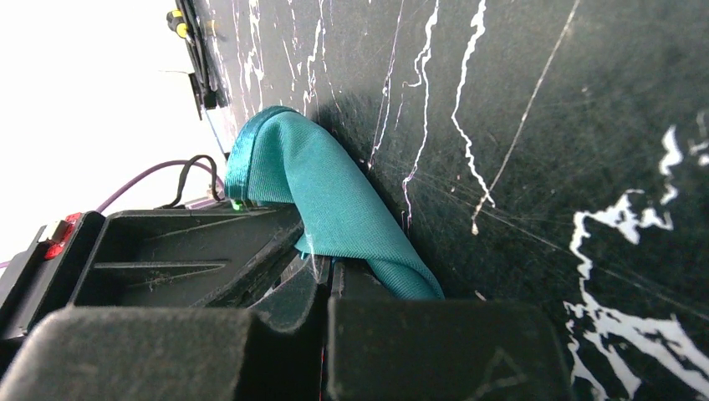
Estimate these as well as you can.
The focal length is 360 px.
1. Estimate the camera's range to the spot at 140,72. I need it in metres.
Depth: 0.546 metres.
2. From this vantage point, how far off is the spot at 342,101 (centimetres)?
Somewhere near 12.5 centimetres.
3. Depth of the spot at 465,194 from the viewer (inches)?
That's 3.2 inches.
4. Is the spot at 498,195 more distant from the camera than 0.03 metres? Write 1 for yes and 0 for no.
1
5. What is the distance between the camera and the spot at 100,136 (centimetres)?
About 58.5 centimetres from the camera.
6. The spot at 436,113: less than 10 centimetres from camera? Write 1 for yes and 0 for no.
1
